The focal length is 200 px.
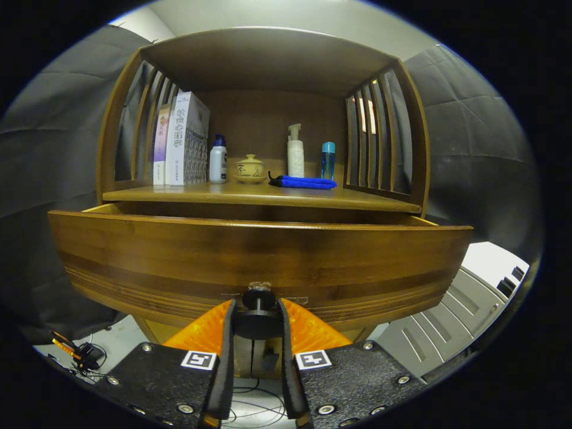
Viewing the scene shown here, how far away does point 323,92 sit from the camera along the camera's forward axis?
0.505 metres

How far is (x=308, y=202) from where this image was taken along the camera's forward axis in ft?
0.833

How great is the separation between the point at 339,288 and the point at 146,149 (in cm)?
45.6

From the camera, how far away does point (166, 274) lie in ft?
0.419

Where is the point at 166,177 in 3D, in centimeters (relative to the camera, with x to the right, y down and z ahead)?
(-26.3, -10.0, 37.2)

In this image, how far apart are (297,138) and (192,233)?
0.461m

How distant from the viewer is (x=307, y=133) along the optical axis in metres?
0.559

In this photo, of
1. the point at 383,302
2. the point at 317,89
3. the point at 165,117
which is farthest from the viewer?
the point at 317,89

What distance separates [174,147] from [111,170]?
5.69 inches

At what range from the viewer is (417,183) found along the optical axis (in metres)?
0.279

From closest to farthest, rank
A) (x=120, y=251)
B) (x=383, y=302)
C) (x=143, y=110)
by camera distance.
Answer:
(x=120, y=251), (x=383, y=302), (x=143, y=110)

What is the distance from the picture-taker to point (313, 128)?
0.558 metres

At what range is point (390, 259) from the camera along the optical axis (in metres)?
0.146

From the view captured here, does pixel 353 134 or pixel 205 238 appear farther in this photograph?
pixel 353 134

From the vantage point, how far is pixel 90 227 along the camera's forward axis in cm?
11.2

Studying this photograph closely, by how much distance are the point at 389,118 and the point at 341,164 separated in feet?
0.885

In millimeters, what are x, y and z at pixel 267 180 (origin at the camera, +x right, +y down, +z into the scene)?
(-50, -113, 551)

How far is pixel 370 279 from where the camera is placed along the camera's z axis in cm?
14.7

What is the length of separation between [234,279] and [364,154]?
0.492 m

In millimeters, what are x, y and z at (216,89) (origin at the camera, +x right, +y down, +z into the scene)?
(-200, -469, 476)

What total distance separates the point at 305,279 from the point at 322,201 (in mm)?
143

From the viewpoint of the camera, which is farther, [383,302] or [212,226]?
[383,302]
